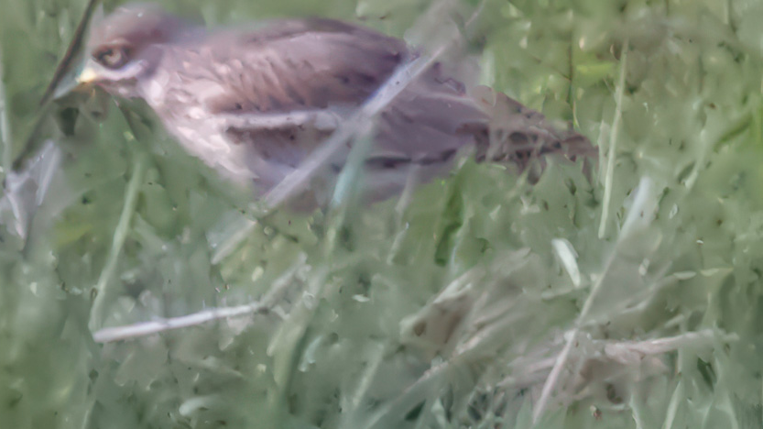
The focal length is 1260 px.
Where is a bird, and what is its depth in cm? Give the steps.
Pixel: (311, 100)
Opposite edges: (87, 59), (594, 156)
Size in the image = √((594 − 87)² + (156 − 59)²) = 516 px
Physical size ≈ 40.0 cm
Distance from the camera = focal length × physical size / size in the image = 1260 × 40.0 / 516 = 97.7 cm
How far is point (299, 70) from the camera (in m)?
1.009
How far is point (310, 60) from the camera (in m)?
1.002
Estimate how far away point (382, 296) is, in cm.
90.7
